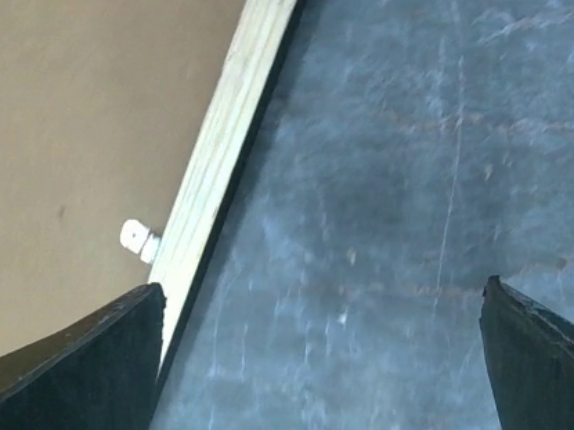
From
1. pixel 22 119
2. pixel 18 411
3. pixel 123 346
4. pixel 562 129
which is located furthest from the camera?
pixel 22 119

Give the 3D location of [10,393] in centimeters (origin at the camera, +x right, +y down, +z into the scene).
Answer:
(-3.7, 2.4, 8.2)

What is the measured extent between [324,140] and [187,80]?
0.052 metres

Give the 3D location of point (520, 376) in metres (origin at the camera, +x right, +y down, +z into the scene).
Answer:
(0.046, 0.032, 0.114)

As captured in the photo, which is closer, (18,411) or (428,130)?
(18,411)

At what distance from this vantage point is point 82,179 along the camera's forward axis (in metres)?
0.221

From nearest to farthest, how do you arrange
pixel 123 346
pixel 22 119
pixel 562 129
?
1. pixel 123 346
2. pixel 562 129
3. pixel 22 119

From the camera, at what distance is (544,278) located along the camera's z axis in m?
0.211

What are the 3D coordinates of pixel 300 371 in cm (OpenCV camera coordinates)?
(0.6, 6.0, 23.0)

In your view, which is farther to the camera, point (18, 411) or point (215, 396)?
point (215, 396)

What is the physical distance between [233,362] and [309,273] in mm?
47

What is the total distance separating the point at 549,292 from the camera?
0.211 metres

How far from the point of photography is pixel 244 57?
20.0 cm

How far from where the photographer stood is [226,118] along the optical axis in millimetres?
206

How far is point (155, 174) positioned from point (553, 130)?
0.141 meters

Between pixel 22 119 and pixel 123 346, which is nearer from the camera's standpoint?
pixel 123 346

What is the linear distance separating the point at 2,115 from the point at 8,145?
0.036ft

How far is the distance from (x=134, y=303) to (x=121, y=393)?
0.019 meters

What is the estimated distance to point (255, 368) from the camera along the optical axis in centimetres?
23.2

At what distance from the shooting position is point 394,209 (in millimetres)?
214

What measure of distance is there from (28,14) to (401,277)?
0.162m

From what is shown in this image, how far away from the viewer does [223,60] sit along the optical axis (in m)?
0.210

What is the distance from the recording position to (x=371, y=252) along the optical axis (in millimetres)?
218
